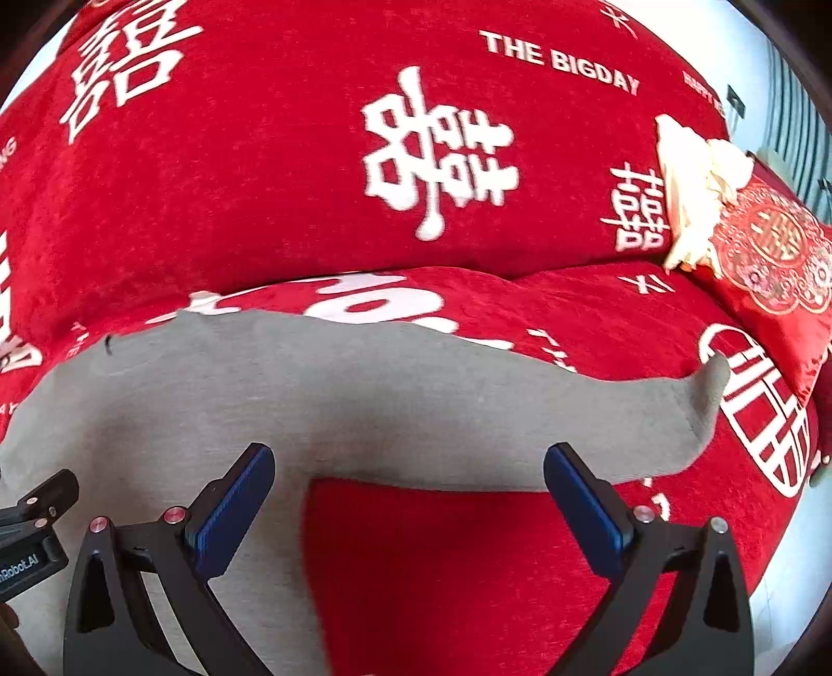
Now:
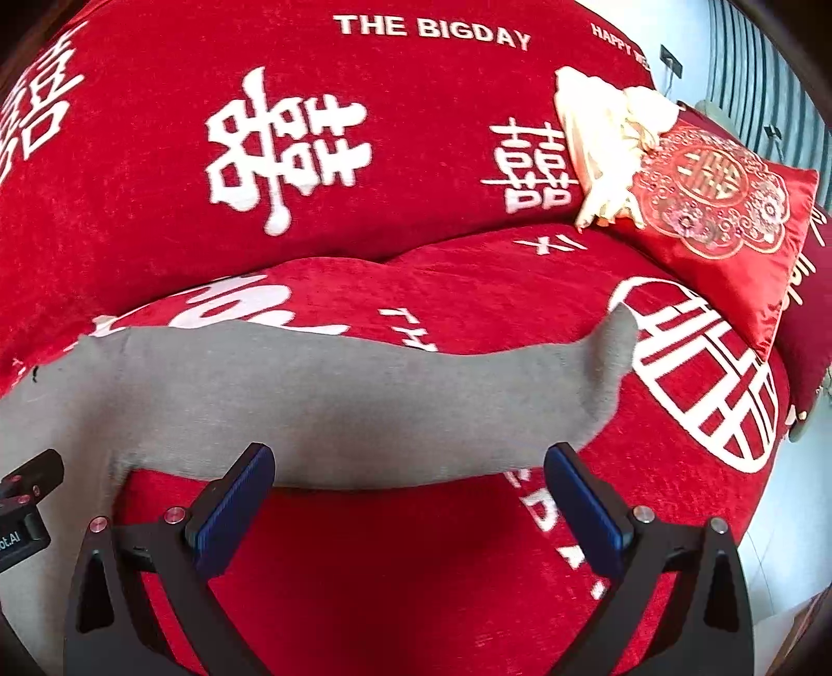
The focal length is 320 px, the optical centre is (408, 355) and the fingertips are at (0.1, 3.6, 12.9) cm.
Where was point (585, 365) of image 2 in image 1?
[693, 398]
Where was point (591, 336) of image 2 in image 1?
[695, 375]
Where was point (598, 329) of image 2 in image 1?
[702, 370]
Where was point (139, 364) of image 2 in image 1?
[278, 352]
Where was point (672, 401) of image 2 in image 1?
[743, 432]
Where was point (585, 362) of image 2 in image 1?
[693, 396]
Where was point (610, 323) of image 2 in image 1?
[712, 367]
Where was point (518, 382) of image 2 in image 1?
[647, 408]
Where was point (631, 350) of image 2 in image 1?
[723, 389]
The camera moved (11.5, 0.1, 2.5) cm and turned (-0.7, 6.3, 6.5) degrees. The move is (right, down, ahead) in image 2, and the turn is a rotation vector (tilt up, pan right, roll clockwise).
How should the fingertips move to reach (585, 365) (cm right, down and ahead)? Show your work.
Same point in image 1: (693, 398)
Lens distortion: too large to triangulate
Depth ≈ 21.9 cm
Right of the camera ≈ 13.6 cm
Down from the camera ≈ 0.8 cm
Offset = (right, down, depth) - fingertips = (13.6, 0.8, 21.9) - (0.1, 3.6, 12.9) = (13.5, -2.8, 9.0) cm
If I closed now, would that point be between the fingertips? no
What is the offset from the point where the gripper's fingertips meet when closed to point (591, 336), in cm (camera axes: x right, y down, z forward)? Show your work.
Same point in image 1: (695, 375)
Lens distortion: too large to triangulate
Depth ≈ 23.0 cm
Right of the camera ≈ 14.9 cm
Down from the camera ≈ -1.5 cm
Offset = (right, down, depth) - fingertips = (14.9, -1.5, 23.0) - (0.1, 3.6, 12.9) = (14.8, -5.1, 10.1) cm
If I closed now, would that point be between the fingertips? no
